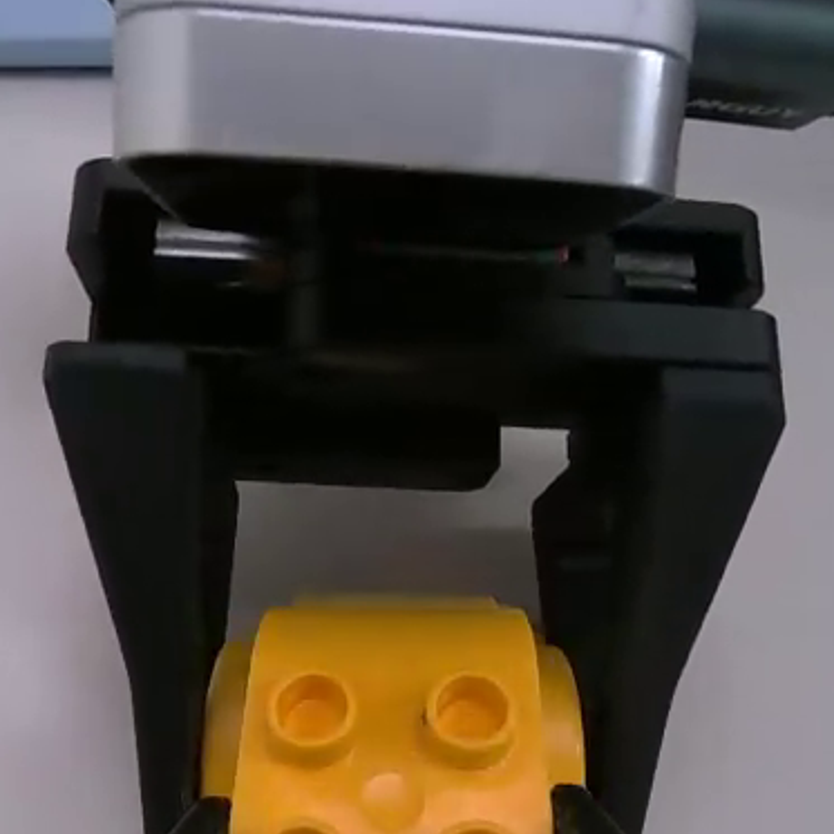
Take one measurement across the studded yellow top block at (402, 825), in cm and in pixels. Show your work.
Real size ≈ 3.2 cm
Edge pixels: (229, 825), (553, 825)
Size in pixels = 553 − 229 = 324 px
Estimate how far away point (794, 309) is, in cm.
25.8
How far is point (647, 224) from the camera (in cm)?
12.6
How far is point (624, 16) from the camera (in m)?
0.066
